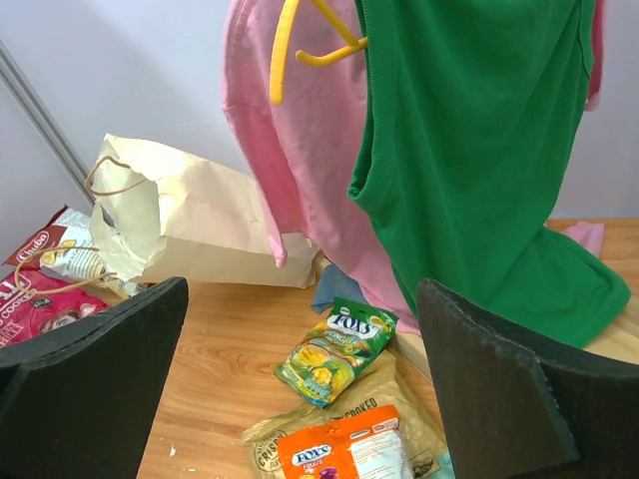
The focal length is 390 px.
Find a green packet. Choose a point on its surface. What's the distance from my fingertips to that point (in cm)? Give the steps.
Where the fingertips would meet: pixel (299, 288), depth ≈ 14.9 cm
Green packet: pixel (346, 341), depth ≈ 51.4 cm
Forward = object depth − fingertip depth = 51.4 − 14.9 = 36.5 cm
Right of the fingertips ≈ 4.7 cm
Down from the fingertips ≈ 11.9 cm
Distance = √(forward² + right² + down²) = √(36.5² + 4.7² + 11.9²) = 38.7 cm
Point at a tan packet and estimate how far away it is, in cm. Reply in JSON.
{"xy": [380, 386], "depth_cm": 45.7}
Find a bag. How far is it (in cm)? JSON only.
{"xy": [185, 214], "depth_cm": 46.2}
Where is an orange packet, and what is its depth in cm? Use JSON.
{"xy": [360, 446], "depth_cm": 39.4}
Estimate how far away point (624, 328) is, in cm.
46.4
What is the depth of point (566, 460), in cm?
6.5
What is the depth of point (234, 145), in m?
0.764
